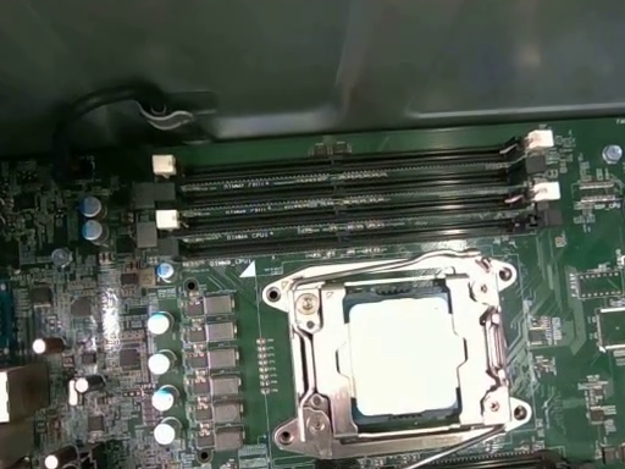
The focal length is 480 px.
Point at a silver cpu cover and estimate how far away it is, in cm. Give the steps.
Location: (398, 345)
Opposite edges: (293, 365), (504, 343)
Size in the image = √((504 − 293)² + (365 − 343)²) = 212 px
Actual size ≈ 8.3 cm
Distance = focal length × actual size ÷ size in the image = 480 × 8.3 ÷ 212 = 18.8 cm
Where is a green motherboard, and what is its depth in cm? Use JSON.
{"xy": [597, 303], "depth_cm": 19.7}
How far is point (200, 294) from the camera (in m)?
0.190
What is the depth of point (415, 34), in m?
0.135
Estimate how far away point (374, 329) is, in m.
0.184
